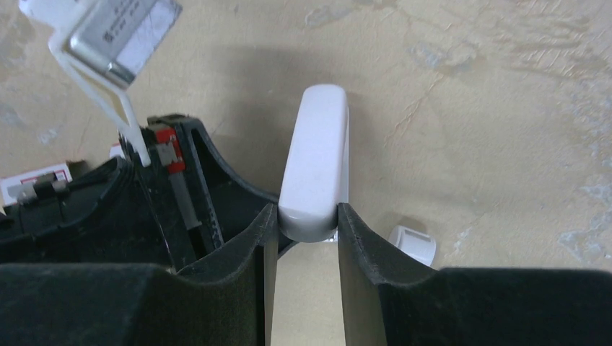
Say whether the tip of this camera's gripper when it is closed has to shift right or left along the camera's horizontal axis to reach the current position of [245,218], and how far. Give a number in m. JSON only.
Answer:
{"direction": "left", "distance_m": 0.037}

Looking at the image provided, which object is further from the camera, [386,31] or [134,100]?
[134,100]

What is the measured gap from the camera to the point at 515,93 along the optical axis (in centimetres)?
21.2

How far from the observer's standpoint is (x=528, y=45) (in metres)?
0.207

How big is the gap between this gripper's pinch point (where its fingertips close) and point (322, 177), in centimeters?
1.7

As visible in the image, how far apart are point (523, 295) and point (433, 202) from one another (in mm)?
208

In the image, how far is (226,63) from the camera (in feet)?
0.766

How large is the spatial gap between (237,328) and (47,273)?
0.120 feet

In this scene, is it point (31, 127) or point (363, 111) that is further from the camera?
point (31, 127)

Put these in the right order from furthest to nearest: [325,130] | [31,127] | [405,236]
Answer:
1. [31,127]
2. [405,236]
3. [325,130]

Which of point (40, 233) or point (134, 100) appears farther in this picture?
point (134, 100)

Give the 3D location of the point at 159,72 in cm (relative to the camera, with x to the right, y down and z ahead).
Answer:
(-11.8, -8.2, 24.1)

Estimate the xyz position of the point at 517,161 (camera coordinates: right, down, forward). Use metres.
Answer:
(0.144, -0.012, 0.218)

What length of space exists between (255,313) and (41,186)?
130 mm

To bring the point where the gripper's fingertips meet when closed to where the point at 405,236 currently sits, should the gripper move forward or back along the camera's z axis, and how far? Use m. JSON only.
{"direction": "forward", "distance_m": 0.061}

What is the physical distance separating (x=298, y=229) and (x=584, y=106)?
213 millimetres

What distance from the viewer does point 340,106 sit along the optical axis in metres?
0.182

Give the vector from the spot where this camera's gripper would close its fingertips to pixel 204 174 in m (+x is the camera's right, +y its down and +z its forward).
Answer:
(-0.052, -0.017, 0.008)

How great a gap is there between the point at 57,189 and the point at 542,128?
0.935 feet

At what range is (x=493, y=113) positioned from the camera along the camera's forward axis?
0.215m

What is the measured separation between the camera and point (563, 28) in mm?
203

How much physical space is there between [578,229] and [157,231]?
0.271 metres

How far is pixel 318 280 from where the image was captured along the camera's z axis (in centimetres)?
24.9

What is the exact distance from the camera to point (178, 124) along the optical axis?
0.140 m

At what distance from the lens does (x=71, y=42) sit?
10.9 centimetres

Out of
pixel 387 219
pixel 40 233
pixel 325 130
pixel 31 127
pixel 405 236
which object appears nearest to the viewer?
pixel 40 233

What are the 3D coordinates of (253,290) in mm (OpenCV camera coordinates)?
(-13, 26, 71)
